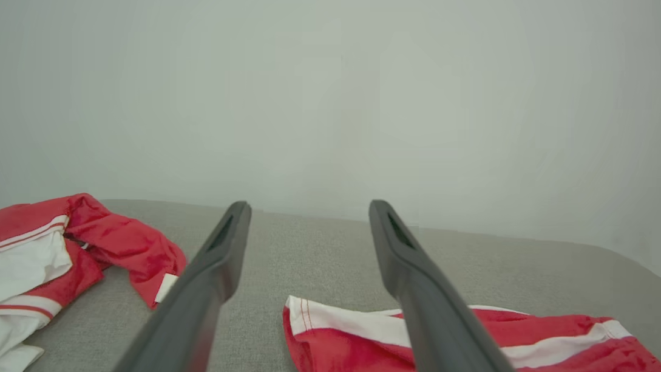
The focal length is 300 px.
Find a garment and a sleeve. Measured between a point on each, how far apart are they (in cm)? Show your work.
Garment: pixel (573, 352), depth ~ 23.9 cm
Sleeve: pixel (130, 246), depth ~ 28.3 cm
Difference across the image ~ 40.0 cm
Depth difference = 28.3 - 23.9 = 4.4 cm
Total distance = sqrt(difference across the image**2 + depth difference**2) = sqrt(40.0**2 + 4.4**2) = 40.2 cm
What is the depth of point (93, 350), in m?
0.22
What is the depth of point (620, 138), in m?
0.68
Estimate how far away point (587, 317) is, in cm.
26.6
